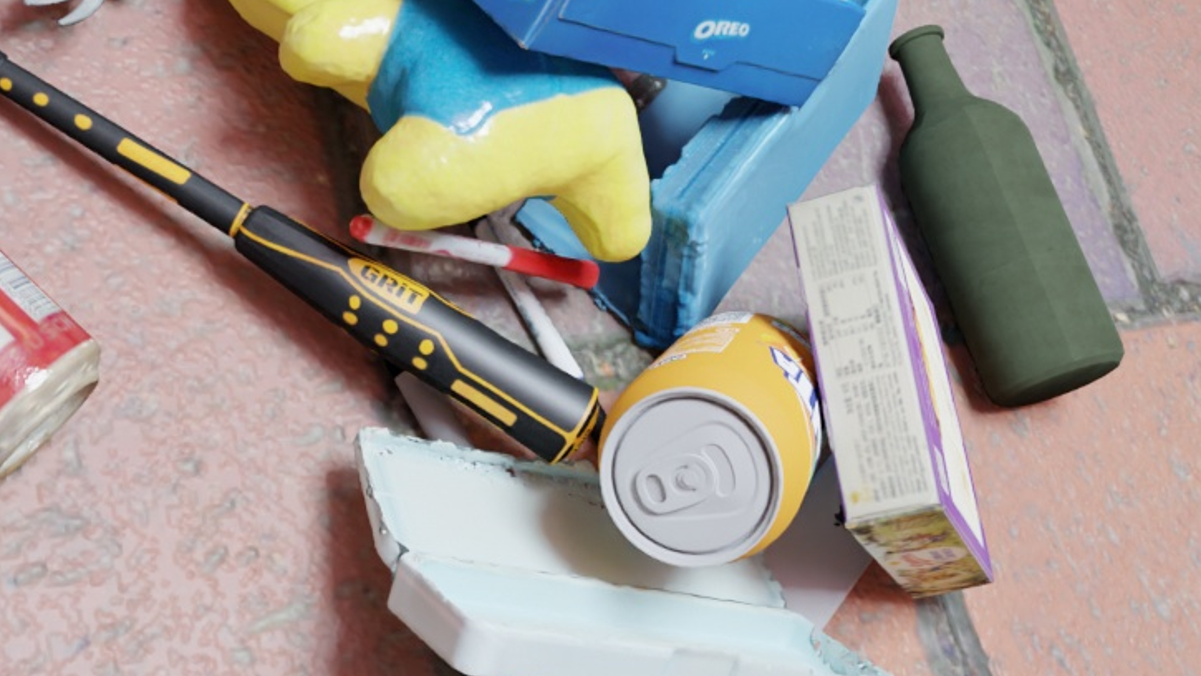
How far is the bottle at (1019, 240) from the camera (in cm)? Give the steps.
Edges: (912, 29), (1065, 394)
True size ≈ 20.9 cm
Size in pixels = √((1065 - 912)² + (394 - 29)²) = 396 px
Focal length ≈ 1520 px
Distance = focal length · true size / size in pixels = 1520 · 20.9 / 396 = 80.2 cm
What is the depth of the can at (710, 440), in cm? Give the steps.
Edges: (715, 314), (713, 566)
True size ≈ 10.2 cm
Size in pixels = √((715 - 713)² + (566 - 314)²) = 252 px
Distance = focal length · true size / size in pixels = 1520 · 10.2 / 252 = 61.5 cm
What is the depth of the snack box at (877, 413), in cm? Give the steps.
Edges: (843, 190), (929, 594)
True size ≈ 18.0 cm
Size in pixels = √((929 - 843)² + (594 - 190)²) = 413 px
Distance = focal length · true size / size in pixels = 1520 · 18.0 / 413 = 66.2 cm
